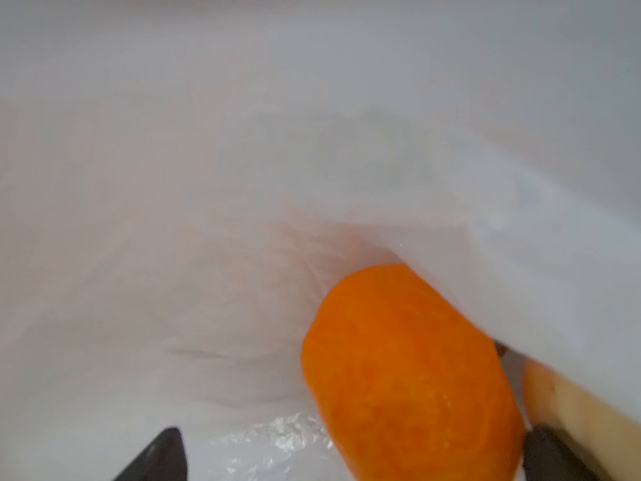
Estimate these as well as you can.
Input: If the orange fruit located at (x=408, y=396) were moved slightly leftward in the frame, would it get farther from the cream fruit located at (x=611, y=444) in the image?
Output: yes
Input: Suppose the robot spins its wrist half a turn around the camera's viewing axis. Would the orange fruit located at (x=408, y=396) then appear left or right of the cream fruit located at (x=611, y=444)?
Output: right
